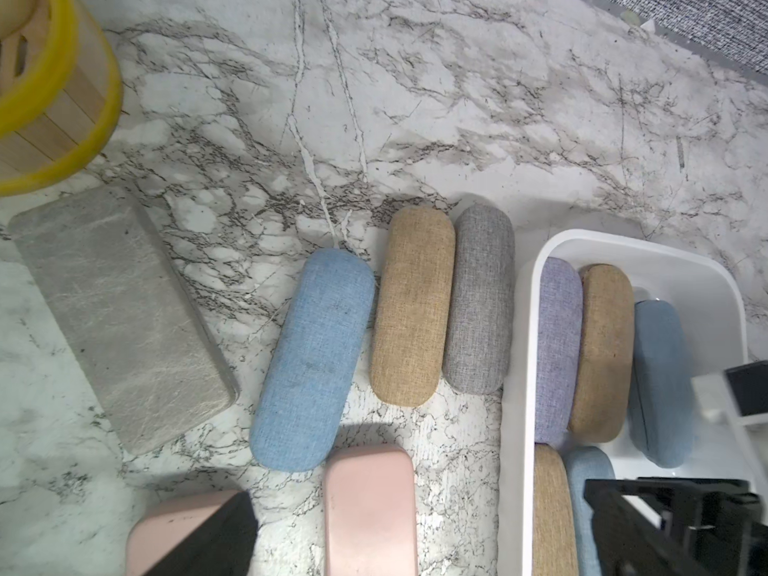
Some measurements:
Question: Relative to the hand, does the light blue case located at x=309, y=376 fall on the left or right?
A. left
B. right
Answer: A. left

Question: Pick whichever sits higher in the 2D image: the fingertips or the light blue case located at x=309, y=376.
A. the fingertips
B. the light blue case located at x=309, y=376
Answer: B. the light blue case located at x=309, y=376

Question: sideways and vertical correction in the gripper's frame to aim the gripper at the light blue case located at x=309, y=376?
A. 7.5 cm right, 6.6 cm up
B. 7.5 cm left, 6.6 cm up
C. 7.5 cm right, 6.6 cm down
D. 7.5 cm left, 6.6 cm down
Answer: D. 7.5 cm left, 6.6 cm down

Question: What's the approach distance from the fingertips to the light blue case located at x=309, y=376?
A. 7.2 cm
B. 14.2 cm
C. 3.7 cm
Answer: B. 14.2 cm

